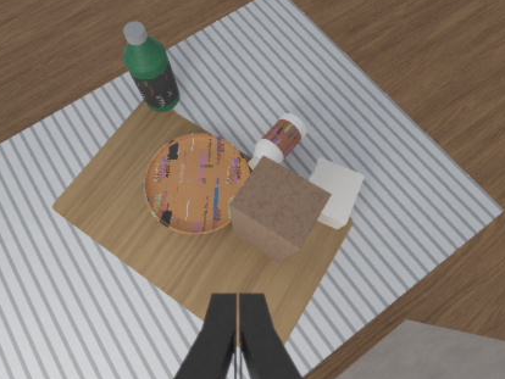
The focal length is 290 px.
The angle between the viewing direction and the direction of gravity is 18 deg.
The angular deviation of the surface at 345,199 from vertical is 90 deg.
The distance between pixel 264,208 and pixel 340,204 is 19.8 cm.
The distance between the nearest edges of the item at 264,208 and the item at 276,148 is 4.3 cm.
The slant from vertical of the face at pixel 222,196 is 90 deg.
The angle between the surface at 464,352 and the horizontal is 90 deg.
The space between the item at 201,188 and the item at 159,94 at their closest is 7.0 cm.
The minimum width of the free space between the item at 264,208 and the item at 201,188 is 1.0 cm.
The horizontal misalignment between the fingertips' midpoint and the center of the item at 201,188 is 18.9 cm.
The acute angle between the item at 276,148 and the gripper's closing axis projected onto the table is 49 deg.
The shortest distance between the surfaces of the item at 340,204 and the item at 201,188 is 8.1 cm.
